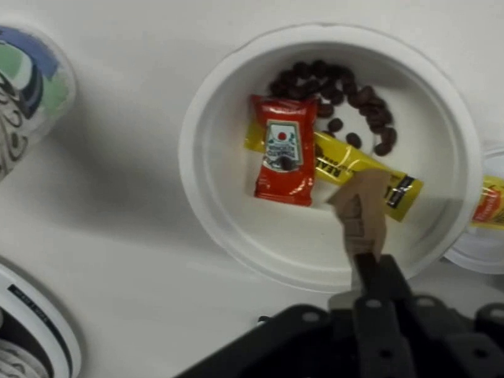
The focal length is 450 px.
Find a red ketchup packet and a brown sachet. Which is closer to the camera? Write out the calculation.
Red ketchup packet: at (286, 116), depth ~ 23.9 cm
Brown sachet: at (366, 240), depth ~ 17.0 cm
Depths: 17.0 < 23.9
Answer: brown sachet
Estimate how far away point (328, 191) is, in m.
0.278
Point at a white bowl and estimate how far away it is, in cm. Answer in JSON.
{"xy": [281, 237], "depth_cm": 27.4}
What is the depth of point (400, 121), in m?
0.250
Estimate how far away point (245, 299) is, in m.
0.365
